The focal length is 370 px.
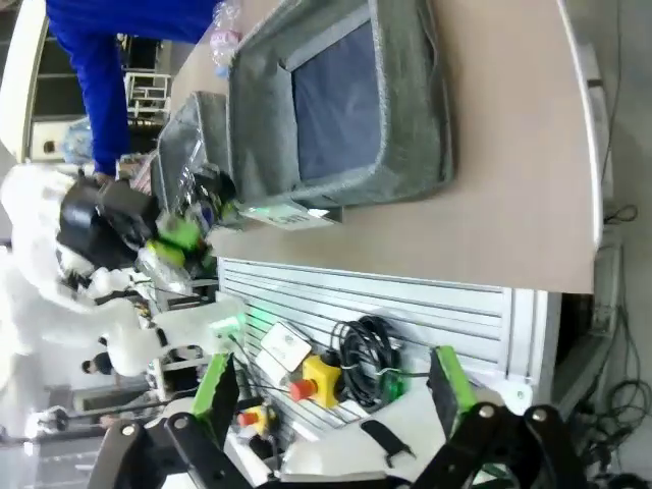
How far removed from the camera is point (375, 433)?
1.158ft

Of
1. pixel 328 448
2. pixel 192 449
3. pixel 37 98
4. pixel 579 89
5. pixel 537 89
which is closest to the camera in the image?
pixel 192 449

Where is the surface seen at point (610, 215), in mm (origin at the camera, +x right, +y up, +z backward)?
(884, 114, -897)

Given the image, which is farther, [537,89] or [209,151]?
[209,151]

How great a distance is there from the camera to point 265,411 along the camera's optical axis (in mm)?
884

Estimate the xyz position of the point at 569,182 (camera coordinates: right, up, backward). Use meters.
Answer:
(0.170, 0.048, -0.214)

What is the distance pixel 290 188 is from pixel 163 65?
203.66 inches

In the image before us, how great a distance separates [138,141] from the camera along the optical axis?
3603mm

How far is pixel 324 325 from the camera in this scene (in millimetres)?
713

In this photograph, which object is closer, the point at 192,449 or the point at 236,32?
the point at 192,449

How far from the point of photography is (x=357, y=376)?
0.606 metres

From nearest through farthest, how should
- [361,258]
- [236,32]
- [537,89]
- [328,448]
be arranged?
[537,89] < [328,448] < [361,258] < [236,32]

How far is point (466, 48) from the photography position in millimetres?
262

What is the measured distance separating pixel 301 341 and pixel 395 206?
478 mm

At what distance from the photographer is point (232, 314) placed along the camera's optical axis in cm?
104.6

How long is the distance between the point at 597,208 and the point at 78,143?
430.8 centimetres

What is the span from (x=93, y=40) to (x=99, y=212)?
78.6 cm

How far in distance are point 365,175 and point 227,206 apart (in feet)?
0.591

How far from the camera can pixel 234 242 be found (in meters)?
0.705

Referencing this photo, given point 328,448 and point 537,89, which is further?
point 328,448

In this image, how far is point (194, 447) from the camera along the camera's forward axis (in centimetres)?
8.6

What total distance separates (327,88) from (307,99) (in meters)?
0.046

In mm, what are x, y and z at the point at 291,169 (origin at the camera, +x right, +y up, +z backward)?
(-47, 111, -487)
